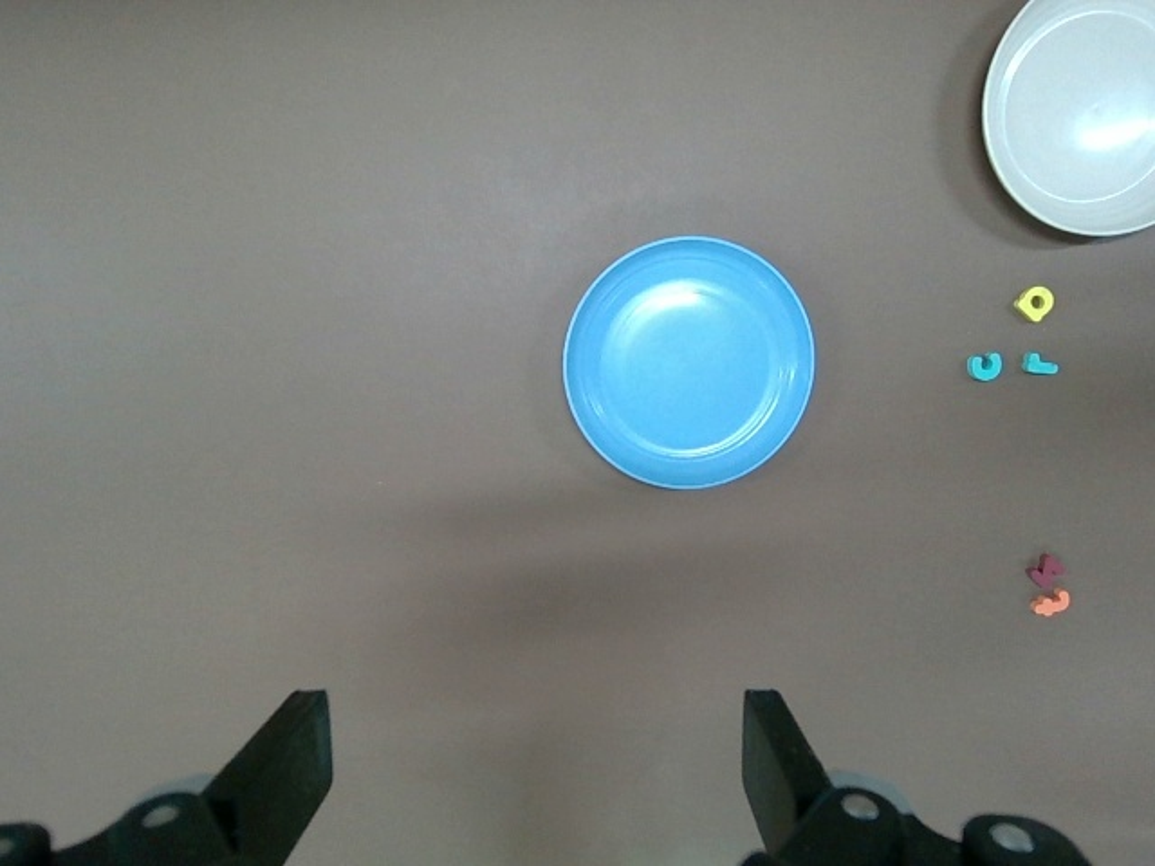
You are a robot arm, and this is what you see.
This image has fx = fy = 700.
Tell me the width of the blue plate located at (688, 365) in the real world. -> 19.8 centimeters
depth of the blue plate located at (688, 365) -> 56.4 centimeters
